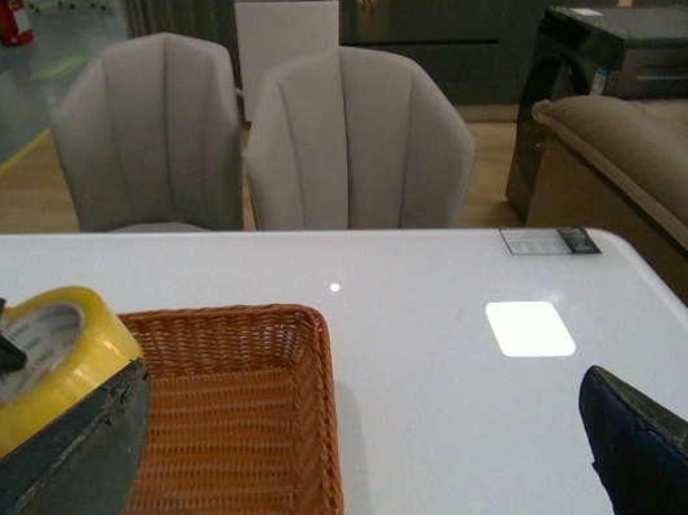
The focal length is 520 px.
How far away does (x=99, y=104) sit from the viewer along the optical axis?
115.6 centimetres

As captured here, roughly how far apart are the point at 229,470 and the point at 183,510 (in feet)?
0.157

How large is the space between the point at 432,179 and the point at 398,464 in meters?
0.704

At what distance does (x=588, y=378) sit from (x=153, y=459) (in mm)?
430

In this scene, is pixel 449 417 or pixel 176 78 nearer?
pixel 449 417

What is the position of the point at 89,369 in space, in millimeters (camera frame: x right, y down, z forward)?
(-150, 66, 298)

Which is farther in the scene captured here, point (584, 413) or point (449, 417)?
point (449, 417)

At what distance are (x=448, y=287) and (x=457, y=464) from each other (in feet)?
0.946

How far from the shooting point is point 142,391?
9.4 cm

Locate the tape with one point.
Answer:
[50,361]

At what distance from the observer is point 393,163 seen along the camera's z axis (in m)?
1.075

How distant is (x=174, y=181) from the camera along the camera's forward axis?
1.234 m

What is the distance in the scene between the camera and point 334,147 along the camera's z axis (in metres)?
1.054

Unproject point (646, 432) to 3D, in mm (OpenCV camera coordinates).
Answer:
(47, 27, 82)

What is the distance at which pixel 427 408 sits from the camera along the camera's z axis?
524mm

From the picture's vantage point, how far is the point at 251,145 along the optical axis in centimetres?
96.1

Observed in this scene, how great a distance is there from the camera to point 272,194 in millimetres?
983

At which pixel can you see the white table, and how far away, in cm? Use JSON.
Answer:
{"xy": [479, 400], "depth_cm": 54.1}

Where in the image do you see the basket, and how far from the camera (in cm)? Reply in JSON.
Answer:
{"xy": [259, 440], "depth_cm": 46.2}

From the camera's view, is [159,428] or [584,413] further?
[159,428]
